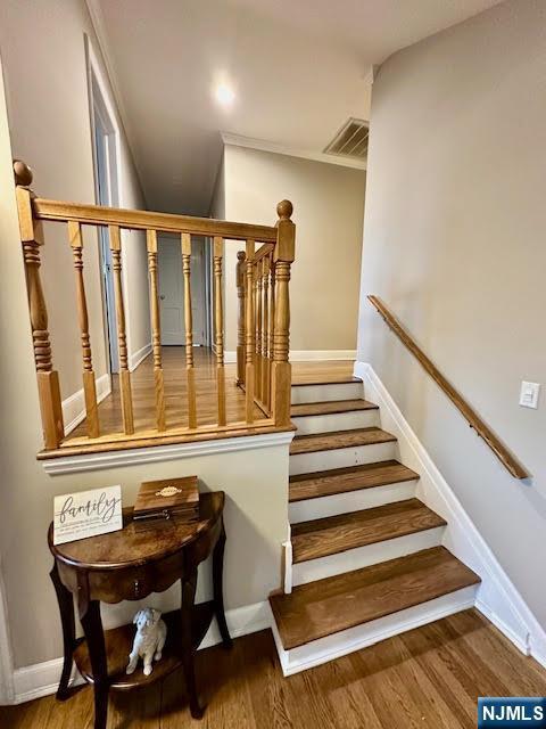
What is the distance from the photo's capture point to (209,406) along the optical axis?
1.75 metres

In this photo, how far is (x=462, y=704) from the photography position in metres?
1.19

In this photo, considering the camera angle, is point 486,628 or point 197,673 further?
point 486,628

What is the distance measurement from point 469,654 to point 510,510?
25.6 inches

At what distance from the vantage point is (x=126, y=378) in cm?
114

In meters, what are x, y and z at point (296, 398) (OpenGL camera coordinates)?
(0.18, -0.26, -2.39)

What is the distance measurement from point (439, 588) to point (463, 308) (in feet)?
4.76

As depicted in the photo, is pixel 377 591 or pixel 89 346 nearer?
pixel 89 346

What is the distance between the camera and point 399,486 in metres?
1.98

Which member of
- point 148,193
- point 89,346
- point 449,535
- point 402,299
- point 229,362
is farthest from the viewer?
point 148,193

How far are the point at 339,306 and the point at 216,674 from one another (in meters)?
3.63

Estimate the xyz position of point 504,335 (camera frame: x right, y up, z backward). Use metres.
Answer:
(1.12, 0.14, -1.52)

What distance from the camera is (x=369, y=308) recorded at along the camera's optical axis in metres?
2.58

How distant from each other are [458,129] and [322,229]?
2.26 m

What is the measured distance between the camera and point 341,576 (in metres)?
1.61

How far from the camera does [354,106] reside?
9.29 feet

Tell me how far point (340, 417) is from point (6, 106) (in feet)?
7.17

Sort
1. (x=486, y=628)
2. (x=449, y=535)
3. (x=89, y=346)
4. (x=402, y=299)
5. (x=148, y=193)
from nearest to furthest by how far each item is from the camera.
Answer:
(x=89, y=346)
(x=486, y=628)
(x=449, y=535)
(x=402, y=299)
(x=148, y=193)

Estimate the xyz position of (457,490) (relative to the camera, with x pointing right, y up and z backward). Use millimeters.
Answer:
(1045, -710, -1768)

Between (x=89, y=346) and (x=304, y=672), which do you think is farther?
(x=304, y=672)

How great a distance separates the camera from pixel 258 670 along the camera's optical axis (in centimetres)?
130

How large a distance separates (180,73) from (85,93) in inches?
40.8

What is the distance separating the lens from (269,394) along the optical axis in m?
1.50
